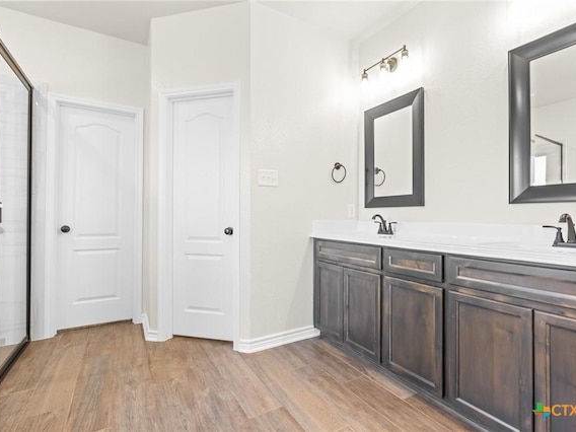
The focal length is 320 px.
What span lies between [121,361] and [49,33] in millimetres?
2864

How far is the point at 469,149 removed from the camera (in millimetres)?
2063

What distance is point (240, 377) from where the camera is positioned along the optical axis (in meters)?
2.09

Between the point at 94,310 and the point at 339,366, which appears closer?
the point at 339,366

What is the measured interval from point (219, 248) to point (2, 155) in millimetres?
1615

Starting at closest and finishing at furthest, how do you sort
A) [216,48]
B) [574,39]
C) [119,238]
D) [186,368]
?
1. [574,39]
2. [186,368]
3. [216,48]
4. [119,238]

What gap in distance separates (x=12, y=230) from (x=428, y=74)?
327cm

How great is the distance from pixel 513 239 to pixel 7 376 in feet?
10.7

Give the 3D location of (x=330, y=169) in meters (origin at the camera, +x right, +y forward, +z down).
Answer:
(0.38, 2.87, -0.42)

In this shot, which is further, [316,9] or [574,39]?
[316,9]

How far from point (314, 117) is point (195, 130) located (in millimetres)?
1051

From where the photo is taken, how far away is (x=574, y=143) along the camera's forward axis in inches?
62.8

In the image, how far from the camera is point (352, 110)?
9.83ft

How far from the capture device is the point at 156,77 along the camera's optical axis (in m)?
2.71

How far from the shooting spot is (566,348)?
120 centimetres

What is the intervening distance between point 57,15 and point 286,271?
2.97 metres

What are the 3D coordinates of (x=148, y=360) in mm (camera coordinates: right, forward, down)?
(-1020, 2344, 1059)

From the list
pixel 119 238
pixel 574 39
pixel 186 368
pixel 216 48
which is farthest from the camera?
pixel 119 238

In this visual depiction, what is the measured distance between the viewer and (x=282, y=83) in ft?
8.73

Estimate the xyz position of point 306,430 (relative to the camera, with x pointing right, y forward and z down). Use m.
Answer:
(0.09, 1.57, 1.07)

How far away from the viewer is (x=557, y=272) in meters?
1.23

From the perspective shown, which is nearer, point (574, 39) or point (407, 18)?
point (574, 39)

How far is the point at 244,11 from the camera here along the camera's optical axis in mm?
2530
